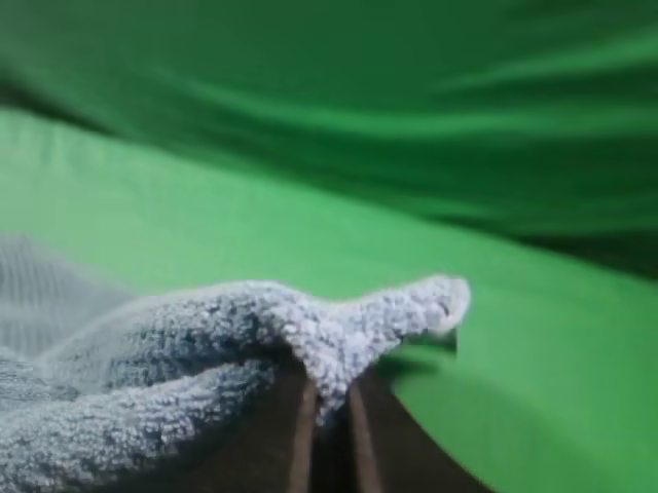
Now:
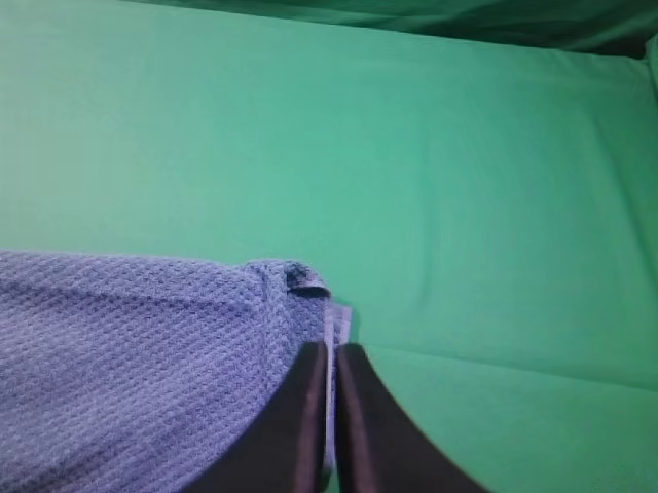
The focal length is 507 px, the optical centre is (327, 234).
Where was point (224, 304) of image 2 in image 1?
out of view
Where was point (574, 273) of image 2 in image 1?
out of view
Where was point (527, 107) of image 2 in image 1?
out of view
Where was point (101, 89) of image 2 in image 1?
[165, 281]
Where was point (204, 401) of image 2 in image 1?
out of view
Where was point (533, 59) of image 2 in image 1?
out of view
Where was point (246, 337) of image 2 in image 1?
out of view
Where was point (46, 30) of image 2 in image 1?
[114, 192]
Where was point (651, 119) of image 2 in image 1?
out of view
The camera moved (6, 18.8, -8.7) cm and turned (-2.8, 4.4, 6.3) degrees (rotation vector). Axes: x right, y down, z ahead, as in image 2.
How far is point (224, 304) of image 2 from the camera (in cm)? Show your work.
Same point in image 1: out of view, so can't triangulate
Depth ≈ 39.7 cm
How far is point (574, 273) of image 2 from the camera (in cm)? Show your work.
Same point in image 1: out of view, so can't triangulate
Depth ≈ 44.0 cm
